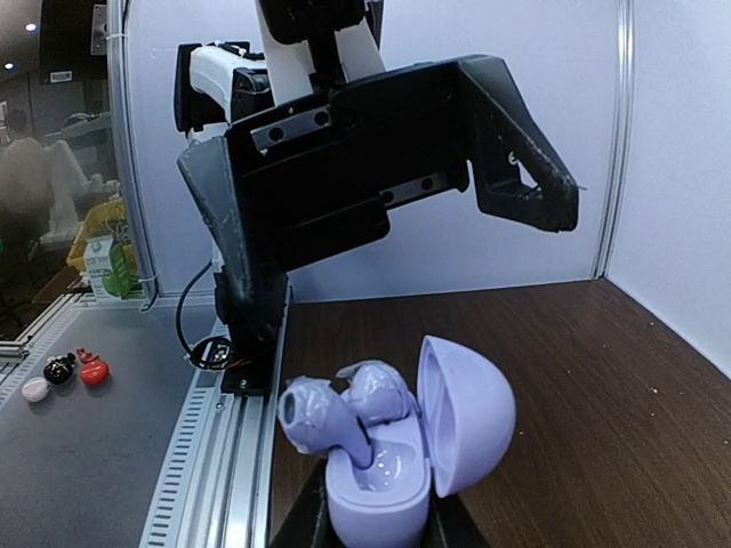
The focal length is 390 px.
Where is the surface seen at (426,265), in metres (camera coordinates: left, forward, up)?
(-0.109, 0.757, 0.012)

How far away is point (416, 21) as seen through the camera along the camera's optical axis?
57.4cm

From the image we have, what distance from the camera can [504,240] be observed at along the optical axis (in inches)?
30.01

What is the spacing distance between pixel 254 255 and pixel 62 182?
131.9cm

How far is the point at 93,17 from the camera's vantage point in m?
0.54

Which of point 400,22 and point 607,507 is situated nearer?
point 607,507

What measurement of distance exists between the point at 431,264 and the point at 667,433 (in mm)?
521

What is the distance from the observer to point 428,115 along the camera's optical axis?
0.15m

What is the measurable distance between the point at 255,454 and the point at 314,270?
1.320 ft

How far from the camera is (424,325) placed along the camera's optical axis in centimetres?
63.5

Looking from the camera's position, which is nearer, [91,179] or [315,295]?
[315,295]

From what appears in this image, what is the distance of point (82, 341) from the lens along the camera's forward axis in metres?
0.56

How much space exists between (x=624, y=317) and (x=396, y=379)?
28.55 inches

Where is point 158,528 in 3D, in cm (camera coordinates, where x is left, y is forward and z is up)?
(21.0, 28.4, -25.3)

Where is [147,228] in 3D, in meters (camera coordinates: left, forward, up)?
(0.436, 0.670, 0.083)

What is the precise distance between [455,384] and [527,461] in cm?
38.6

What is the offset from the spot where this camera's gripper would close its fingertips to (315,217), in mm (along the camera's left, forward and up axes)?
(25, 70, 77)

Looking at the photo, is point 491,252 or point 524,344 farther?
point 491,252

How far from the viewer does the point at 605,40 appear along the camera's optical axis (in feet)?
2.01

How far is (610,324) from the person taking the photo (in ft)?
2.00

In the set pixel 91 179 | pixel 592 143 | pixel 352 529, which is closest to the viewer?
pixel 352 529

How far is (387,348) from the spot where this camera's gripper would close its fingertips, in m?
0.49

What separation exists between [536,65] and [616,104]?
223mm

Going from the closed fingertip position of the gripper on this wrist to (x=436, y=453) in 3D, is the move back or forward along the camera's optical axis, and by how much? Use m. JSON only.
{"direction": "back", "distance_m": 0.022}

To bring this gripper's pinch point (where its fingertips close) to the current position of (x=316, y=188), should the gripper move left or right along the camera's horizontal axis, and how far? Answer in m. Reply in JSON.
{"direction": "left", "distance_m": 0.024}

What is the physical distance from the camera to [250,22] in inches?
21.52

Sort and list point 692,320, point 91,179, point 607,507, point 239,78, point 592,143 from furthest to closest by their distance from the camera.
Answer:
point 91,179, point 592,143, point 692,320, point 607,507, point 239,78
